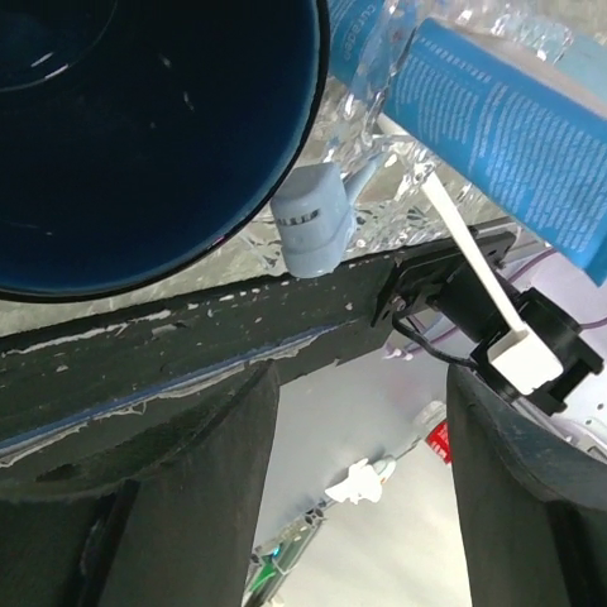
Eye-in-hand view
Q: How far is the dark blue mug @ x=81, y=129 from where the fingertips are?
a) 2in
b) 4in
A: b
